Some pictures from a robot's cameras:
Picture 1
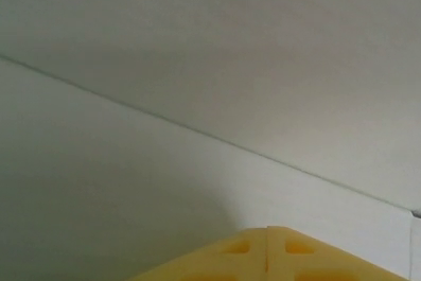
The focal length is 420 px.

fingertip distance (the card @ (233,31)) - 0.050 metres
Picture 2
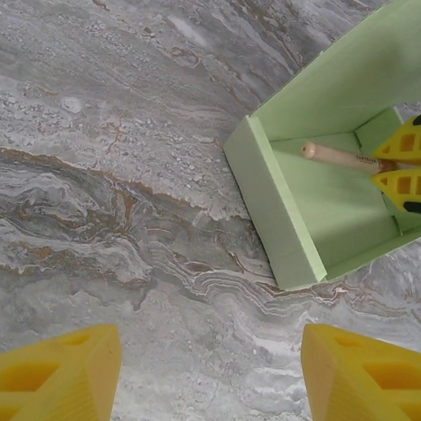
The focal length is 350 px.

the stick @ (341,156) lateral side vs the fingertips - right
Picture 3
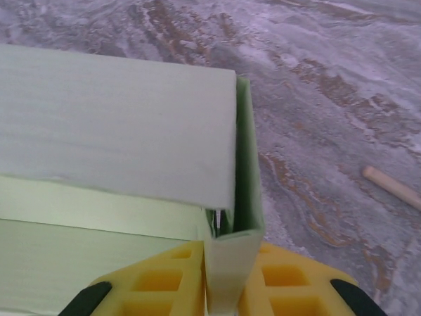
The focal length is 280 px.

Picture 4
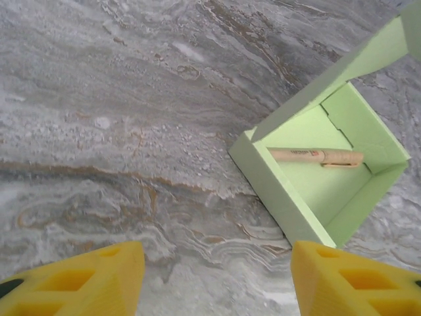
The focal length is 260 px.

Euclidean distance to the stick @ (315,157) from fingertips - 0.181 metres
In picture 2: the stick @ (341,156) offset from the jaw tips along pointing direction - 0.141 metres
